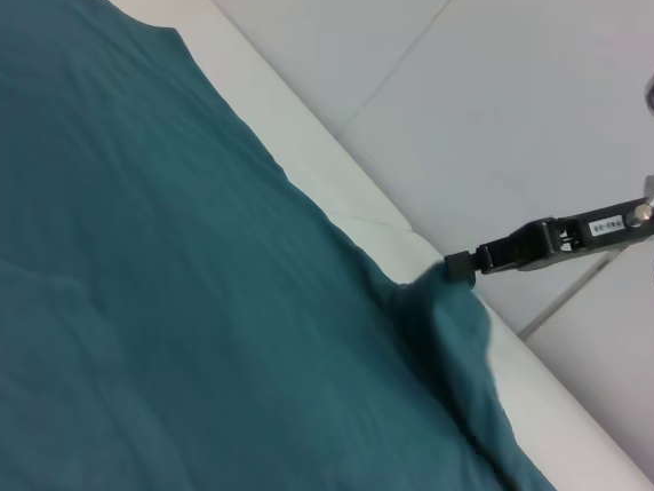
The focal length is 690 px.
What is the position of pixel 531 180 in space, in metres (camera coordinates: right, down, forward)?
(0.244, -0.078, 0.844)

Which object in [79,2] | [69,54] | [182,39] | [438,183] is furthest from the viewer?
[438,183]

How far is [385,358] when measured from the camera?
52.0 centimetres

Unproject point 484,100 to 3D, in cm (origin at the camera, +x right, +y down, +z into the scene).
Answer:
(19.5, -18.1, 87.3)

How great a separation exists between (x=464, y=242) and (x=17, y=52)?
578mm

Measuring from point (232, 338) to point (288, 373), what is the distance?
0.041 meters

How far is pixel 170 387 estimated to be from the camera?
32.8 centimetres

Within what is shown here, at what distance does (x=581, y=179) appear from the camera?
812mm

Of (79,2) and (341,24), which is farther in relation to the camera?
(341,24)

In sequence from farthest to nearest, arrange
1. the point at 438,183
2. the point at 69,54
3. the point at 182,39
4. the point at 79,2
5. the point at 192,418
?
the point at 438,183 > the point at 182,39 > the point at 79,2 > the point at 69,54 > the point at 192,418

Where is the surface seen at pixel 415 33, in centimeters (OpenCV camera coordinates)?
(11.7, -28.0, 92.4)

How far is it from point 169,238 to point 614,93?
1.879ft

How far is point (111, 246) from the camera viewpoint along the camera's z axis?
1.265 ft

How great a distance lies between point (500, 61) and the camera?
33.88 inches

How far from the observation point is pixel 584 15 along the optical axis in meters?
0.805

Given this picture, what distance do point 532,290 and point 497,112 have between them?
221 millimetres

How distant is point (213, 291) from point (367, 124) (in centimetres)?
59.4

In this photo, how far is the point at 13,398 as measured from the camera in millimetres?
258

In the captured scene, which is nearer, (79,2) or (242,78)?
(79,2)

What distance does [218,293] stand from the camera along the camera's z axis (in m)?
0.427

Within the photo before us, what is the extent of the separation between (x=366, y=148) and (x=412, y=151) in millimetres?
72

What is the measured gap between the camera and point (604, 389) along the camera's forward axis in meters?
0.807

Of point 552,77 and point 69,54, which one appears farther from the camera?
point 552,77
